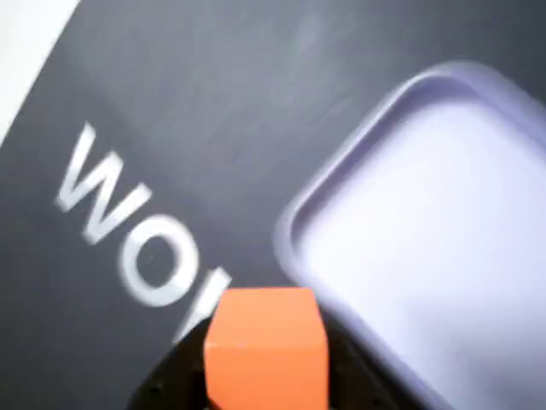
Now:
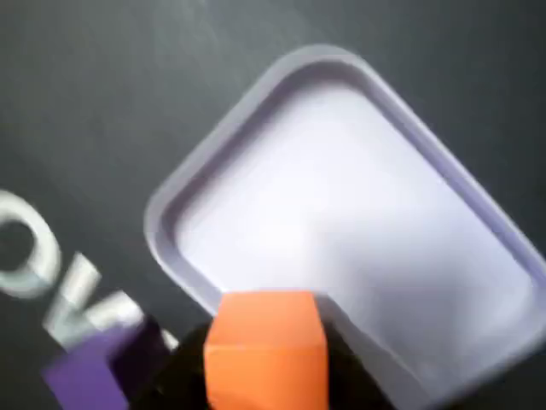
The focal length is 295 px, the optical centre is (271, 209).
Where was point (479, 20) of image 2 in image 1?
out of view
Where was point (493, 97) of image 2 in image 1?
out of view
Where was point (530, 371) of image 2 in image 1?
out of view
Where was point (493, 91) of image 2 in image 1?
out of view
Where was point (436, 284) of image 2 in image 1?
out of view
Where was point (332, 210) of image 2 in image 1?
[435, 235]
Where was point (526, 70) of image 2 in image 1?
out of view
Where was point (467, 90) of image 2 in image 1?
out of view
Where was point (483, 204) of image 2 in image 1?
out of view
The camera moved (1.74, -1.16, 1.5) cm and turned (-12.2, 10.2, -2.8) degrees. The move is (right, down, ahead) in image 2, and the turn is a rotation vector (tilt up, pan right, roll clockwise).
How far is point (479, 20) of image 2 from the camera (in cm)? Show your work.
Same point in image 1: out of view, so can't triangulate
Estimated depth ~ 7.7 cm
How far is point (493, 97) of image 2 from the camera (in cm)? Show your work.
Same point in image 1: out of view, so can't triangulate
Estimated depth ~ 8.1 cm
